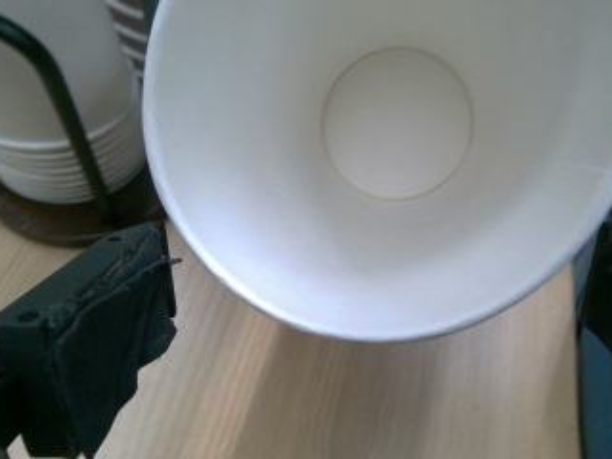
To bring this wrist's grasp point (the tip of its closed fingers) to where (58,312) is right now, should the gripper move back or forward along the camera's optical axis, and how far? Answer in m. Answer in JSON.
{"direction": "back", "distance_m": 0.051}

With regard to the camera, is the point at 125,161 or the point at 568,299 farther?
the point at 568,299

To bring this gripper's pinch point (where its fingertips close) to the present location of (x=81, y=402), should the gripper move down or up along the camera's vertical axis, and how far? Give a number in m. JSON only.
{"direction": "down", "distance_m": 0.019}

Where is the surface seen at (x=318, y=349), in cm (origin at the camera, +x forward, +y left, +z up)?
(21.6, -0.7, -6.2)

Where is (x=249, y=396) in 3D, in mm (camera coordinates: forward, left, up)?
(200, 26, -80)

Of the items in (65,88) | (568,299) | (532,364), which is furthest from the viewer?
(568,299)

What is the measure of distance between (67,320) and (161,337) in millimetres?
27

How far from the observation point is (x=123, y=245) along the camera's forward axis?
8.0 cm

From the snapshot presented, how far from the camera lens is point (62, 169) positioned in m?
0.193

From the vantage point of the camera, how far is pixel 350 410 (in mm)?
205

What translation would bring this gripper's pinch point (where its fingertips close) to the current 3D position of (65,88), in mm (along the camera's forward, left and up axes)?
(26, 94, 53)

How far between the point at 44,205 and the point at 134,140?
2.15 inches

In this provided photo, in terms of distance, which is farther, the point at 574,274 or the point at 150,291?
the point at 574,274

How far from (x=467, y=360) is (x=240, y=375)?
0.409 feet

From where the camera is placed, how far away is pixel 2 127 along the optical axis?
0.171m

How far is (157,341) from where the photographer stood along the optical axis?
8.6 centimetres

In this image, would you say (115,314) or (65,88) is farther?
(65,88)

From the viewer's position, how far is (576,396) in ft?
0.748

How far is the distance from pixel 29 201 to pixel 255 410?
0.151 m

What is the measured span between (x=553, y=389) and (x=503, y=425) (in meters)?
0.041

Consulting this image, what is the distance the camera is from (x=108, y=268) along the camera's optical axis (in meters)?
0.073

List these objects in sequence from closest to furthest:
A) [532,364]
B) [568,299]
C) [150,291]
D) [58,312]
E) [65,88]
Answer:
[58,312] < [150,291] < [65,88] < [532,364] < [568,299]

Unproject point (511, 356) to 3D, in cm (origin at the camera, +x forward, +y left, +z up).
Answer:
(23.3, -12.0, -7.4)

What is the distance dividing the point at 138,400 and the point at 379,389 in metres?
0.115

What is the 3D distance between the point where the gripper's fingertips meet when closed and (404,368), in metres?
0.130

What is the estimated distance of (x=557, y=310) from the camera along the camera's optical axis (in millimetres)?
252

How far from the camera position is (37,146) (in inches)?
7.01
